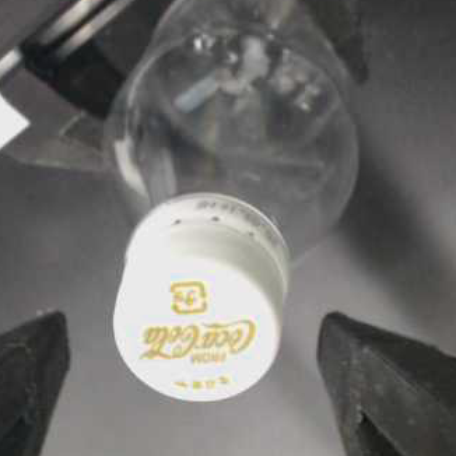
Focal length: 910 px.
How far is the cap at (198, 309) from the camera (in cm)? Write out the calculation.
Real size ≈ 4.1 cm
Opposite edges: (187, 401), (214, 193)
Size in the image = √((214 − 187)² + (401 − 193)²) = 210 px
Distance from the camera = focal length × real size / size in the image = 910 × 4.1 / 210 = 17.8 cm
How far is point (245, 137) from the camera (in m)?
0.213
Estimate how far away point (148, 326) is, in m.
0.166
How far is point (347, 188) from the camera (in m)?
0.236
